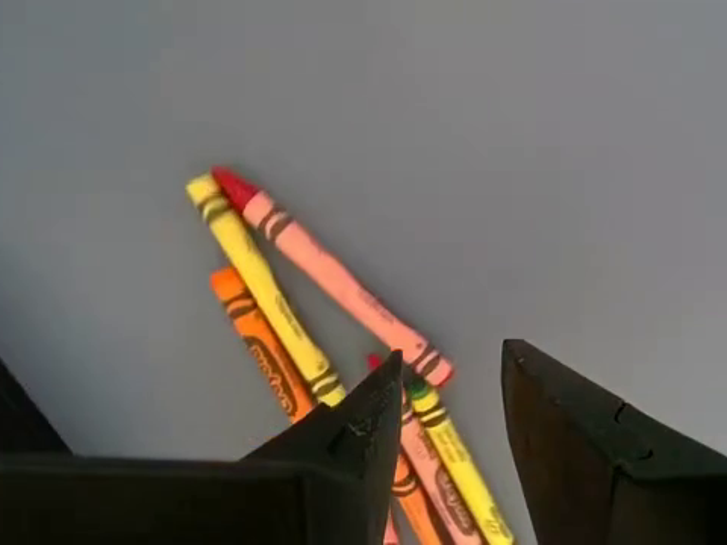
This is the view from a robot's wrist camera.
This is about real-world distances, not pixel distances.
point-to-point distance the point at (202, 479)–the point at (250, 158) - 11.2 cm
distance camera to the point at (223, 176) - 13.3 cm
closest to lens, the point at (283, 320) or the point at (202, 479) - The point at (202, 479)
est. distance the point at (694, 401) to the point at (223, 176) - 16.9 cm
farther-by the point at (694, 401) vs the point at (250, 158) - 2.4 cm
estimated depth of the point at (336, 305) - 14.7 cm
